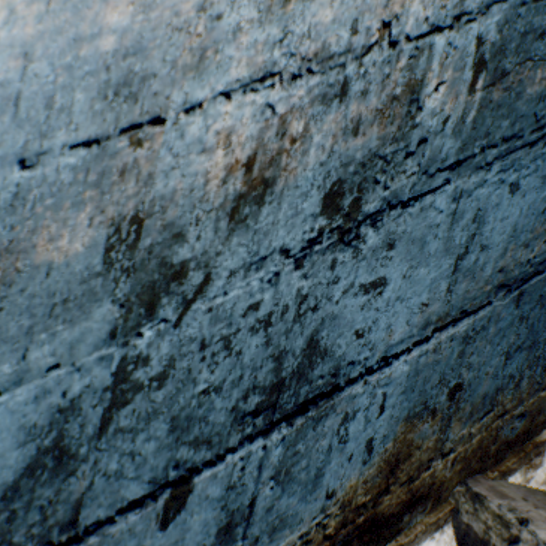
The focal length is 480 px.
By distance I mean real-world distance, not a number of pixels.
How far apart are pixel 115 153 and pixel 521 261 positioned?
812 mm

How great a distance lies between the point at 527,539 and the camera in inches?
32.8

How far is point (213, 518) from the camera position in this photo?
82 cm

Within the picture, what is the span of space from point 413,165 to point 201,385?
1.76ft

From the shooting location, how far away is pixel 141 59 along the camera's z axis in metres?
0.68

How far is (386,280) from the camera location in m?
0.87

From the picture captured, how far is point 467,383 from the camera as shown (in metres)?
0.97

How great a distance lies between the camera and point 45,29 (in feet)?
2.10

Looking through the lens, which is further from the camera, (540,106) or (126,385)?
(540,106)

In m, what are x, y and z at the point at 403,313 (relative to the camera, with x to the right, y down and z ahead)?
(0.25, 0.08, 0.89)

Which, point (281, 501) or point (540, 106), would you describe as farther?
point (540, 106)

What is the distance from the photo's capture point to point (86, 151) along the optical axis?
68 cm

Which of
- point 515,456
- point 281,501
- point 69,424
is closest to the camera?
point 69,424

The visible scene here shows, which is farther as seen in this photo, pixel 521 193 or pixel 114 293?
pixel 521 193

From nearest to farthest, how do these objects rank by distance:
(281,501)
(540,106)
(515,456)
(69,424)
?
(69,424)
(281,501)
(540,106)
(515,456)

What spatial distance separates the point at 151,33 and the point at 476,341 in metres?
0.81

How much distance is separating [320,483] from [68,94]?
760 millimetres

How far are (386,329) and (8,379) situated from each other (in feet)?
2.02

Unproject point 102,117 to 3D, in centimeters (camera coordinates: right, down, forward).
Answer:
(-24, -22, 68)

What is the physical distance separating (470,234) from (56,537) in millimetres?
874

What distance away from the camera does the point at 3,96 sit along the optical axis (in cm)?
63

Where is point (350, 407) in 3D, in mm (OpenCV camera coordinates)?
(146, 249, 882)

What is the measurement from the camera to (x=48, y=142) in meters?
0.66
